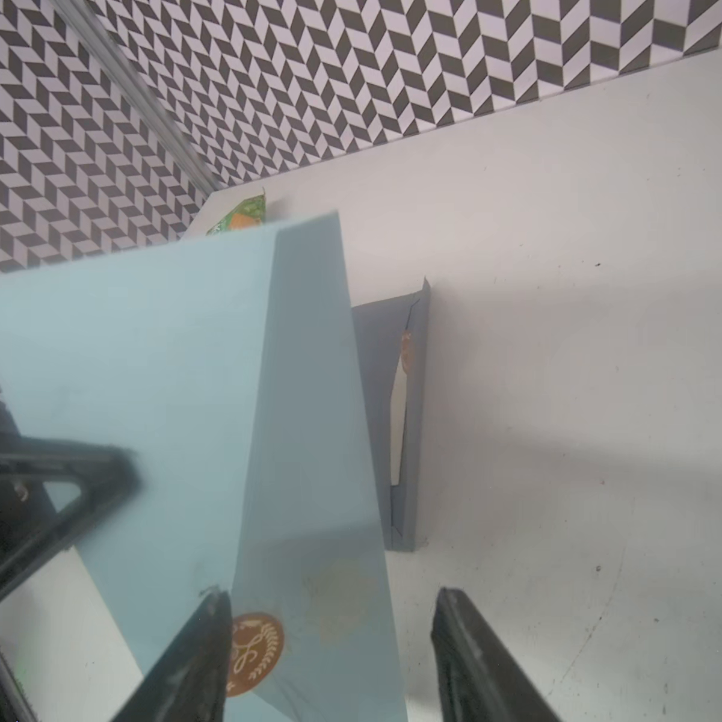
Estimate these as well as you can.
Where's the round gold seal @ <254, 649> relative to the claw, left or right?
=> It's left for the round gold seal @ <254, 649>.
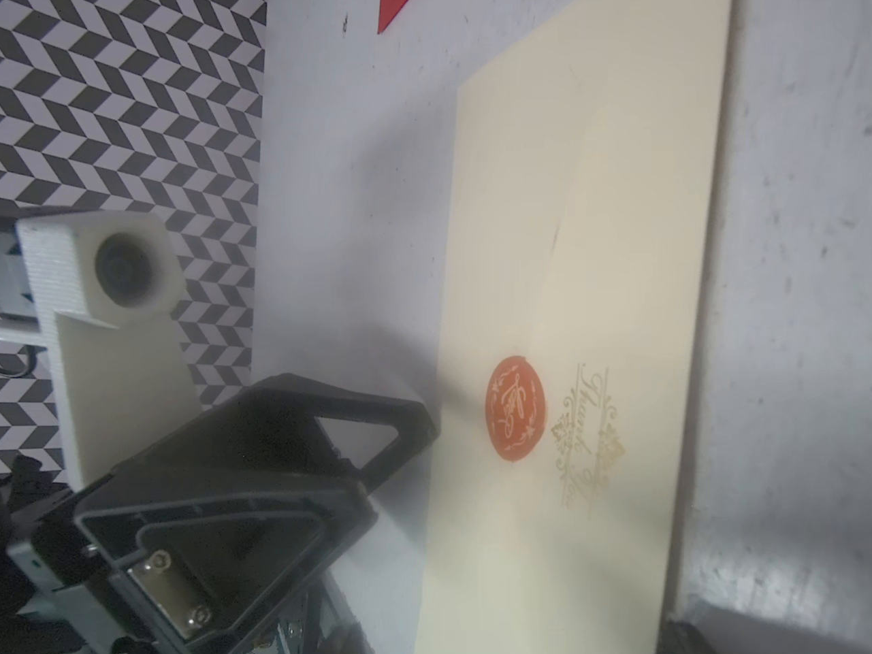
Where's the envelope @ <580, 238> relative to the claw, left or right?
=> It's right for the envelope @ <580, 238>.
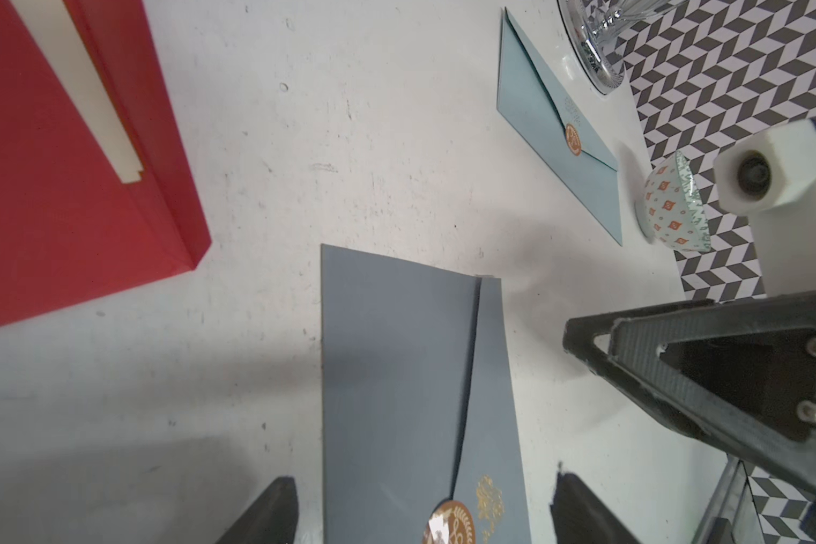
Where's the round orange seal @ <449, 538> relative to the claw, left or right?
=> It's right for the round orange seal @ <449, 538>.
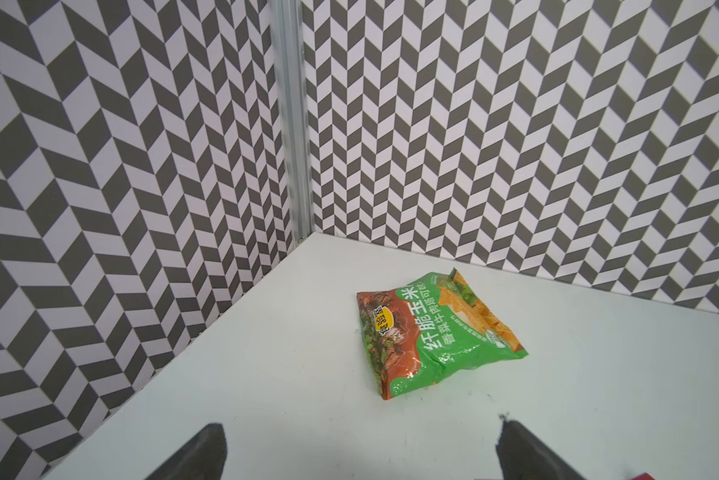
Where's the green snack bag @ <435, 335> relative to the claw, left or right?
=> It's right for the green snack bag @ <435, 335>.
